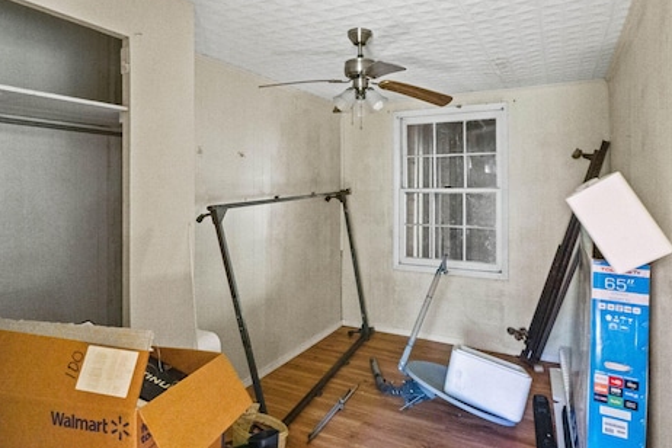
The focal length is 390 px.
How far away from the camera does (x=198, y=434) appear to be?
111 cm

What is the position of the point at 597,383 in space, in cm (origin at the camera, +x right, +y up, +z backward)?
(125, -76, -180)

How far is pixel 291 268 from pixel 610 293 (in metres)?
2.72

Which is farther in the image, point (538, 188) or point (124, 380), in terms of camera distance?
point (538, 188)

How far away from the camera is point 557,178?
11.9 feet

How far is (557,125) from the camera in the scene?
3.59m

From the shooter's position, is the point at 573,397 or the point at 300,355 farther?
the point at 300,355

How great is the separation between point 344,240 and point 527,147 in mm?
2248

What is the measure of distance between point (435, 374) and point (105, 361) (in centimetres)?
270

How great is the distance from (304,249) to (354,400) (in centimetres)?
157

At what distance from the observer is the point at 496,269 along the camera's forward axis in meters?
3.96

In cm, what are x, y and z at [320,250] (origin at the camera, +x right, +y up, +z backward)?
(-15, -29, -432)

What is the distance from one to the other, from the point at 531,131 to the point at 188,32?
3.14 m

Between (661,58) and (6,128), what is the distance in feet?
8.63

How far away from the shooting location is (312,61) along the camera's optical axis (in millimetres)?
3092

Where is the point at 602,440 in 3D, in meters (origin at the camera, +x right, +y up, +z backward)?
(1.28, -1.04, -1.81)

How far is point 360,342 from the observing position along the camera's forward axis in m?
4.14

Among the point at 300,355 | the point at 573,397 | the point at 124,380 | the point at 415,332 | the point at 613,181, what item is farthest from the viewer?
the point at 300,355

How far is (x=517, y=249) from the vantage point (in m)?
3.84

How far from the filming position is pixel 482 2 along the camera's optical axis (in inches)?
79.6

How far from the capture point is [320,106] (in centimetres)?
428

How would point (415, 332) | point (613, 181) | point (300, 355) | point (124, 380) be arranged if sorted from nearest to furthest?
1. point (124, 380)
2. point (613, 181)
3. point (415, 332)
4. point (300, 355)

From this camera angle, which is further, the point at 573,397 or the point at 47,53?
the point at 573,397
